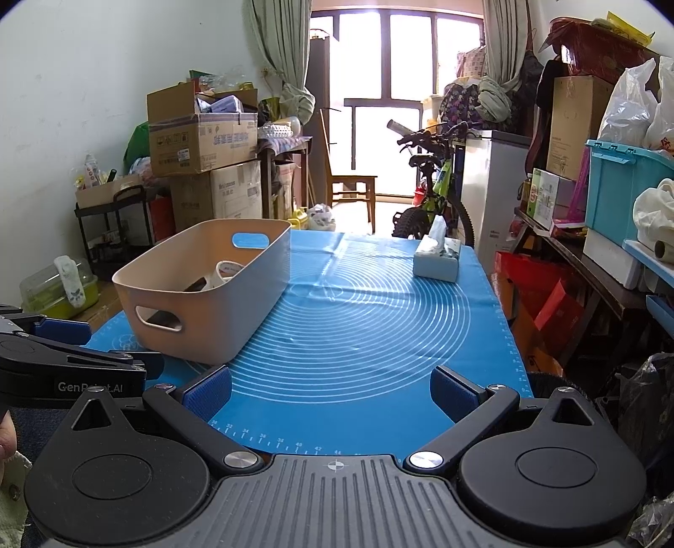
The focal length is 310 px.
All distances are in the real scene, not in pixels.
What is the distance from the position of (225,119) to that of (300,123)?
93.2cm

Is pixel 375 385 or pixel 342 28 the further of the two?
pixel 342 28

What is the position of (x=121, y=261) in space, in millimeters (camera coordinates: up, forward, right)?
(146, 1095, -902)

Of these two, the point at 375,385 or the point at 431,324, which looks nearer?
the point at 375,385

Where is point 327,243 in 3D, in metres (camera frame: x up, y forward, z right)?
(0.132, 0.784, -0.023)

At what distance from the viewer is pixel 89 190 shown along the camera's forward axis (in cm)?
91.5

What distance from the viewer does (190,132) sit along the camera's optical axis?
0.94 meters

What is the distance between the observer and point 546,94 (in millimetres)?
873

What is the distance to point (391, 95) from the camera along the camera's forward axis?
9.045 feet

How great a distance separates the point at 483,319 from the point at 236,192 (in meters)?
1.15

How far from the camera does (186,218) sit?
1211mm

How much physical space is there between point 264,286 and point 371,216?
6.355 ft

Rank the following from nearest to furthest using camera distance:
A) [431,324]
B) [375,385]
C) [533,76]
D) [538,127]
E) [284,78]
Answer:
1. [375,385]
2. [431,324]
3. [538,127]
4. [533,76]
5. [284,78]

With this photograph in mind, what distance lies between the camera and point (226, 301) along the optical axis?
34.5 centimetres

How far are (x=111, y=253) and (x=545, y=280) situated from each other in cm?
177.9

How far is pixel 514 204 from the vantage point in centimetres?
139.6

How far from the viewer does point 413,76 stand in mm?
2614

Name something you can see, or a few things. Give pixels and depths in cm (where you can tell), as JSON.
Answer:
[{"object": "blue mat", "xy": [357, 321], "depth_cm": 48.0}, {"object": "tissue box", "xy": [436, 257], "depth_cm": 58.4}, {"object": "beige plastic bin", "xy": [198, 295], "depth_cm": 31.6}, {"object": "white tape roll", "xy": [226, 272]}]
